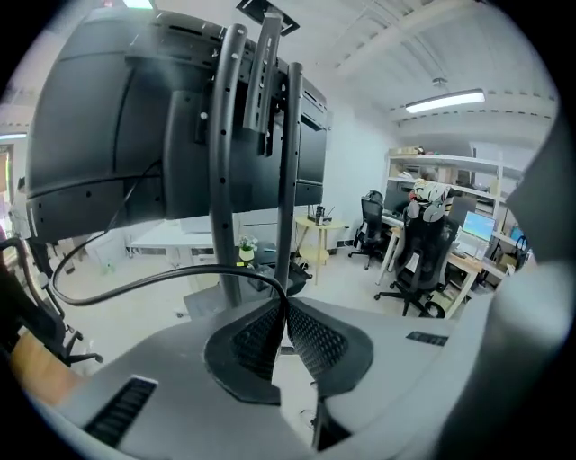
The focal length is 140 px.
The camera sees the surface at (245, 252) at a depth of 42 inches.
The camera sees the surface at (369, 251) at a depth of 87 inches.
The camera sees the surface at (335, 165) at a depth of 73 inches.
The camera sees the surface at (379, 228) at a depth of 71 inches.
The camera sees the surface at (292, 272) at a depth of 59 inches.
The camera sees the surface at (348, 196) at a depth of 84 inches.
